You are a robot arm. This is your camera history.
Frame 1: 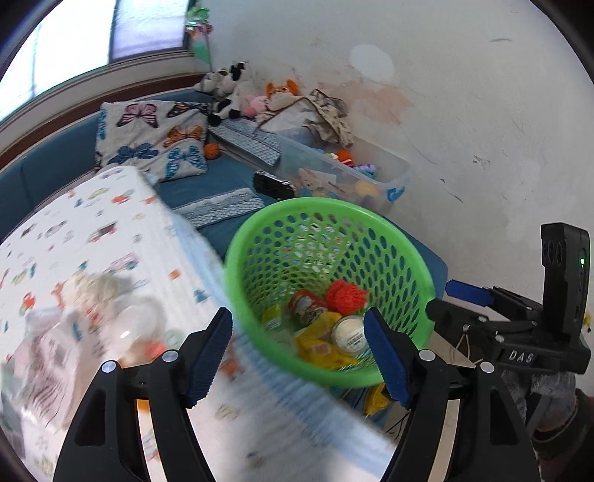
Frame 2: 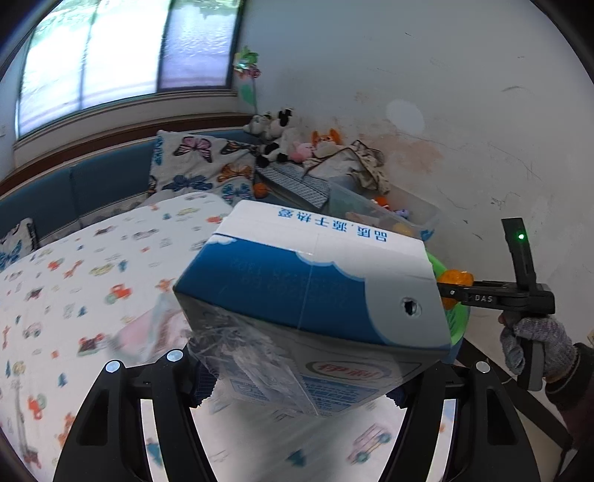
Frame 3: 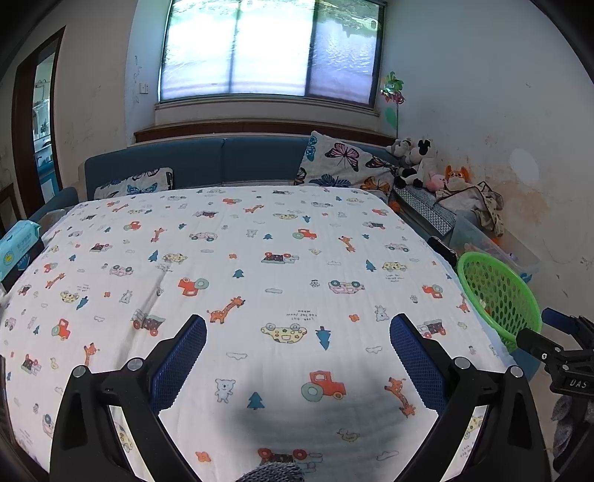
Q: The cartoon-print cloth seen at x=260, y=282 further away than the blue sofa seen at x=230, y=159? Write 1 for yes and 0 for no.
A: 0
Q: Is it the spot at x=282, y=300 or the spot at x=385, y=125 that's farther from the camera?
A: the spot at x=385, y=125
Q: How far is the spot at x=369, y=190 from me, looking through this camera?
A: 48.9 in
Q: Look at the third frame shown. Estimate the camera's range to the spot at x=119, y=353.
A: 7.3 in
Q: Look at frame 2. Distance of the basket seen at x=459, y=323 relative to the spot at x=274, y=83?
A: 65.8 in
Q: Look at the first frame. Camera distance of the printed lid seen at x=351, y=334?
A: 13.9 in
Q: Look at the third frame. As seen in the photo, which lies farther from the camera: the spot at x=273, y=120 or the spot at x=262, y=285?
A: the spot at x=273, y=120
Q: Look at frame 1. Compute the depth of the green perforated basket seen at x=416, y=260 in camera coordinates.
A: 11.9 in
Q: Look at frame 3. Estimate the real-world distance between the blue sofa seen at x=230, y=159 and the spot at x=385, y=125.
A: 55.4 in
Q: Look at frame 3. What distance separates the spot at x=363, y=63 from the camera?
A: 61.5 in
